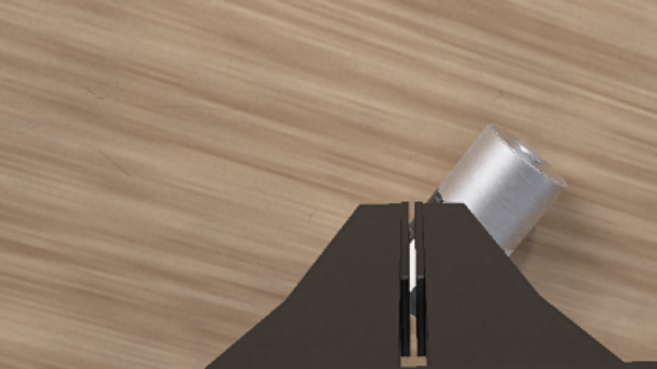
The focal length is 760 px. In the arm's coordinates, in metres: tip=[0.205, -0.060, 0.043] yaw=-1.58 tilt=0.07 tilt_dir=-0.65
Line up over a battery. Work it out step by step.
Battery: pixel (498, 189)
Where the gripper would land: (398, 104)
Error right in the image ≈ 0.024 m
Error up in the image ≈ -0.016 m
Image right, in the arm's axes = (cos(yaw), sin(yaw)) = (cos(-1.58), sin(-1.58)) = (-0.009, -1.000)
Image up, in the arm's axes = (-sin(yaw), cos(yaw)) = (1.000, -0.009)
Move = error right × image right + error up × image up = 0.024 × (-0.009, -1.000) + (-0.016) × (1.000, -0.009) = (-0.016, -0.024) m
New position = tip + move = (0.205, -0.060) + (-0.016, -0.024) = (0.189, -0.084) m
Length of the move = √((-0.016)² + (-0.024)²) = 0.029 m
Lined up already (within 0.02 m)? 0.029 ≥ 0.02, so no
